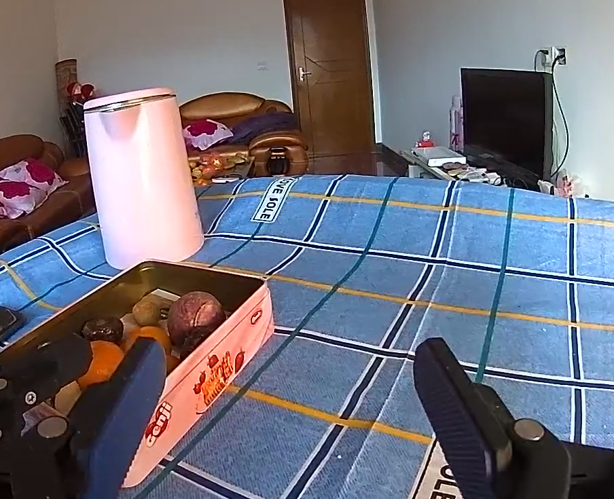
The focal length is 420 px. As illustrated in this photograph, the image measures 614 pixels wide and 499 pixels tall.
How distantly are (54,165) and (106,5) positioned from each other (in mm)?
1977

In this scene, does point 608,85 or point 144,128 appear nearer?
point 144,128

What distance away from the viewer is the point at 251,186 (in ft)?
2.004

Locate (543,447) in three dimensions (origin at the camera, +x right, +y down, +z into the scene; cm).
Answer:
(4.9, 4.1, 7.0)

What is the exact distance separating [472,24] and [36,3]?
413.2cm

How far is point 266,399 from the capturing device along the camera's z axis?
278 mm

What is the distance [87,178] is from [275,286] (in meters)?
3.044

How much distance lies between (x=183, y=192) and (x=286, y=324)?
236mm

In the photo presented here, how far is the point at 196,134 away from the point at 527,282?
11.382 ft

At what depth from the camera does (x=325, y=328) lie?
1.161 ft

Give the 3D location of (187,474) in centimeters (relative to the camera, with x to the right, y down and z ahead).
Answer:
(-7.0, 13.6, 21.7)

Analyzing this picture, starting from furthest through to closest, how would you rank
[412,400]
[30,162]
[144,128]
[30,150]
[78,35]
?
[78,35] → [30,150] → [30,162] → [144,128] → [412,400]

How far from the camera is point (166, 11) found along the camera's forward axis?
3671 millimetres

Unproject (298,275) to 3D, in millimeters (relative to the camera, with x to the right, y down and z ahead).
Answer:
(-9, 28, 447)

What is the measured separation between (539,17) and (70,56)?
440.2cm

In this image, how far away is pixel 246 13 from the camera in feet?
12.516

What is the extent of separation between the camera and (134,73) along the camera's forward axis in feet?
12.709

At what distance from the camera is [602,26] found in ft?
3.576

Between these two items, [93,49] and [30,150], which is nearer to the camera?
[30,150]

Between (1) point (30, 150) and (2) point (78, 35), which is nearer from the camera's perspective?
(1) point (30, 150)

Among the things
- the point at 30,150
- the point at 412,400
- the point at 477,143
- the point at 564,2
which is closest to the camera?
the point at 412,400

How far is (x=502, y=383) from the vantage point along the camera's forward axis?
0.266 m

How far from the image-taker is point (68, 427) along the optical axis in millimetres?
73
